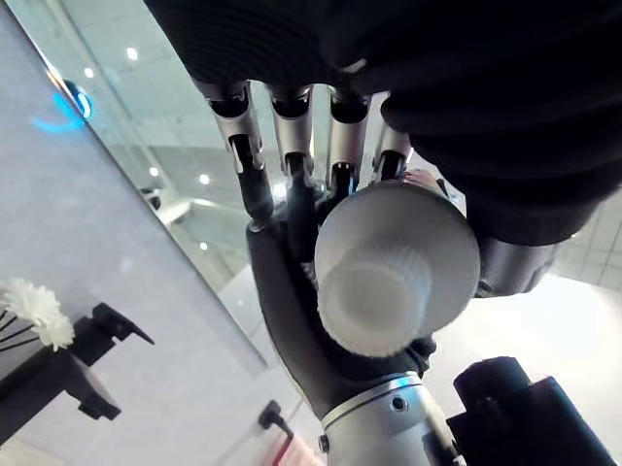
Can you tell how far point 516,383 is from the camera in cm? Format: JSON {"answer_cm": 9.4}
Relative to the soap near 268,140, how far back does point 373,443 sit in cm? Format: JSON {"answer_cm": null}
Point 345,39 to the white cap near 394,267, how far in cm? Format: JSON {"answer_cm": 4.8}
